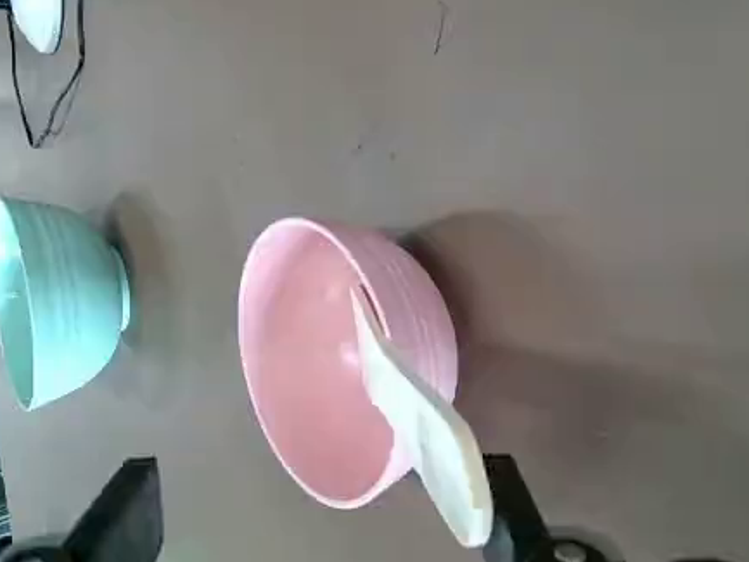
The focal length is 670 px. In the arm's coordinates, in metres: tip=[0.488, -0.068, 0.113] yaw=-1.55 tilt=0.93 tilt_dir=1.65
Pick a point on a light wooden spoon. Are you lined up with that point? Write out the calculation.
Light wooden spoon: pixel (419, 422)
Where the gripper would land if lowered vertically: (420, 434)
Offset right in the picture ≈ 0.006 m
Offset up in the picture ≈ 0.007 m
Picture right, in the arm's axes = (cos(yaw), sin(yaw)) = (cos(-1.55), sin(-1.55)) = (0.021, -1.000)
Picture up, in the arm's axes = (-sin(yaw), cos(yaw)) = (1.000, 0.021)
Move = offset right · picture right + offset up · picture up = 0.006 · (0.021, -1.000) + 0.007 · (1.000, 0.021) = (0.007, -0.006) m
Target = tip + move = (0.488, -0.068) + (0.007, -0.006) = (0.495, -0.074) m
Length of the move = √(0.007² + (-0.006)²) = 0.009 m
Lined up (within 0.02 m)? 0.009 < 0.02, so yes
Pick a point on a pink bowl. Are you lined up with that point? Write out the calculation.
Pink bowl: pixel (326, 362)
Where the gripper would land if lowered vertically: (420, 434)
Offset right in the picture ≈ -0.141 m
Offset up in the picture ≈ -0.035 m, after correcting for the viewing angle (in raw pixels, the point is above the landing spot)
Picture right, in the arm's axes = (cos(yaw), sin(yaw)) = (cos(-1.55), sin(-1.55)) = (0.021, -1.000)
Picture up, in the arm's axes = (-sin(yaw), cos(yaw)) = (1.000, 0.021)
Move = offset right · picture right + offset up · picture up = -0.141 · (0.021, -1.000) + (-0.035) · (1.000, 0.021) = (-0.038, 0.140) m
Target = tip + move = (0.488, -0.068) + (-0.038, 0.140) = (0.450, 0.072) m
Length of the move = √((-0.038)² + 0.140²) = 0.145 m
Lined up (within 0.02 m)? 0.145 ≥ 0.02, so no
